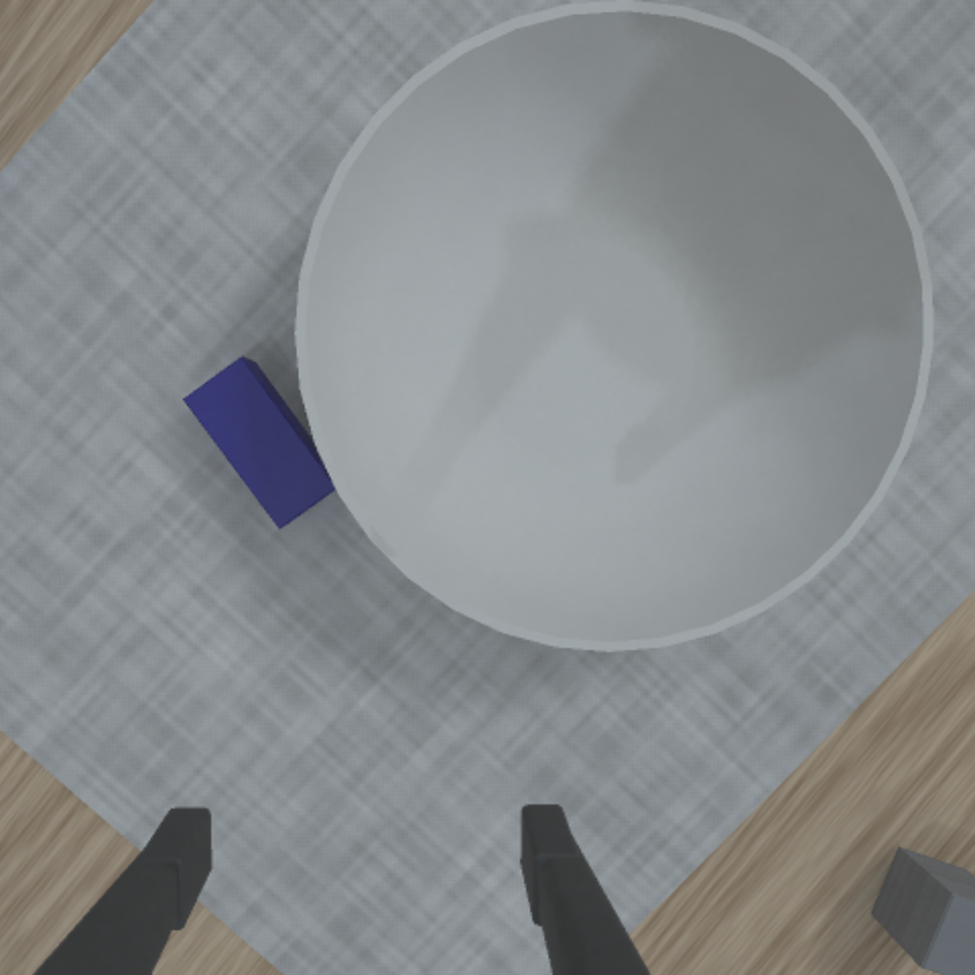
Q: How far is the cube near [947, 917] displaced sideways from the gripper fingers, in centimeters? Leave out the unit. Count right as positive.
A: +18.8
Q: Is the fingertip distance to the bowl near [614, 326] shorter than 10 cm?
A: No
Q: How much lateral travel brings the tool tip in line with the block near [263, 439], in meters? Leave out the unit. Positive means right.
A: -0.043
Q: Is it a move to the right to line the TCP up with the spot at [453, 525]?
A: Yes
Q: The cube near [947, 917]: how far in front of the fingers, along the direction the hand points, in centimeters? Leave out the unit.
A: 10.3
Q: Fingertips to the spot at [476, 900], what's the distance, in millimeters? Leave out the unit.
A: 171
